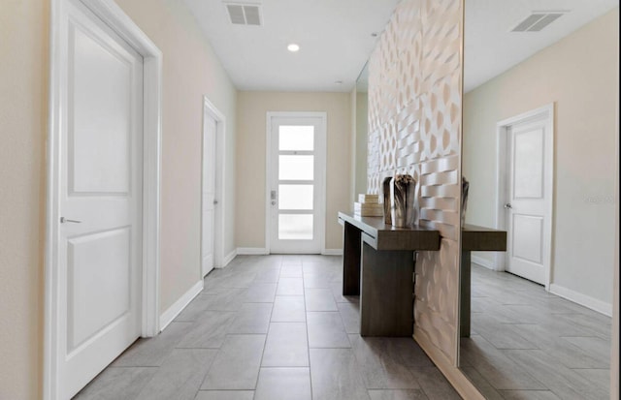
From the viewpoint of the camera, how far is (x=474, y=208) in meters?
1.58

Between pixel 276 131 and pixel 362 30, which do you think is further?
pixel 276 131

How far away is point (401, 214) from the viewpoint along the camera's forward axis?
215 centimetres

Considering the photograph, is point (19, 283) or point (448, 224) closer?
point (19, 283)

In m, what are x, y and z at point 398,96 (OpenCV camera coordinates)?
(0.72, -0.85, 2.82)

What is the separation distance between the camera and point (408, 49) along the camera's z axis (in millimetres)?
2576

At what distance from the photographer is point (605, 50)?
927 millimetres

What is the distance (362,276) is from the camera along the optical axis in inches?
95.8

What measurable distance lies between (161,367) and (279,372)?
2.17ft

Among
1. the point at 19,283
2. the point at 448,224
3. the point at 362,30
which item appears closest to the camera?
the point at 19,283

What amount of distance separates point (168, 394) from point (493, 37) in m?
2.20

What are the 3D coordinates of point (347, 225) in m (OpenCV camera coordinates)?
(0.37, 0.25, 3.43)

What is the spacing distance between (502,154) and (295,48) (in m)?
2.99

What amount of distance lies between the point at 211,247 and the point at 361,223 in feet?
8.39

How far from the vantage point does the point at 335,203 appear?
546 cm

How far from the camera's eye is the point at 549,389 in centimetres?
115

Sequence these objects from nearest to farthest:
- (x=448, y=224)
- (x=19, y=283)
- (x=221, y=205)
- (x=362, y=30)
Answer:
(x=19, y=283) < (x=448, y=224) < (x=362, y=30) < (x=221, y=205)

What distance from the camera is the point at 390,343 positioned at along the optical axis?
7.50 ft

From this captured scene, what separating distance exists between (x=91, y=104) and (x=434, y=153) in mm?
1892

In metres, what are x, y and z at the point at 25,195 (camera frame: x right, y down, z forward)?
(-1.07, -0.02, 1.29)

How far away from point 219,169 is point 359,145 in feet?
6.19

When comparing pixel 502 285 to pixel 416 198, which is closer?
pixel 502 285

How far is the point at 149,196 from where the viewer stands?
230 centimetres
